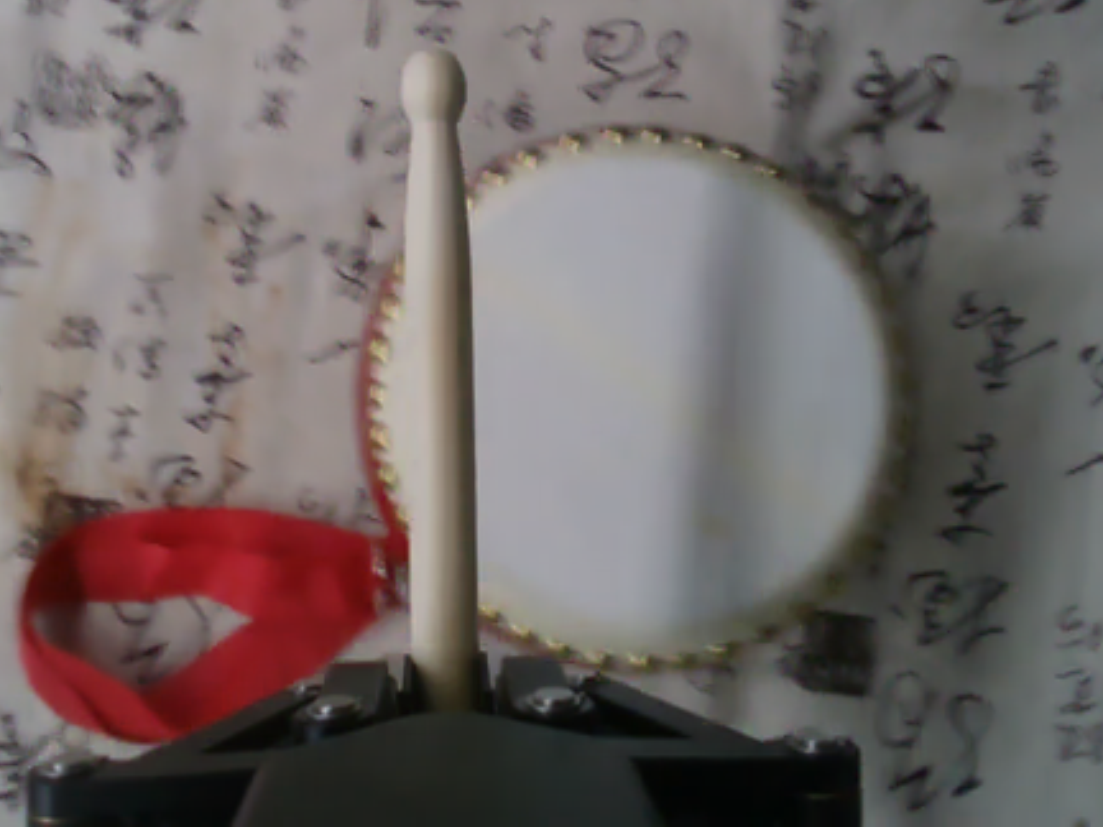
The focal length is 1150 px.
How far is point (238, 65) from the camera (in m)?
0.47
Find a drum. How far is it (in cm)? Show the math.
Position in the image: (693, 427)
Opposite edges: (684, 137), (697, 662)
Apparent size = √((697 − 684)² + (662 − 137)²) = 525 px
Actual size ≈ 15.8 cm
Depth = focal length × actual size ÷ apparent size = 1150 × 15.8 ÷ 525 = 34.6 cm
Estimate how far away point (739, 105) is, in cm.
45.3
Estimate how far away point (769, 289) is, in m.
0.34
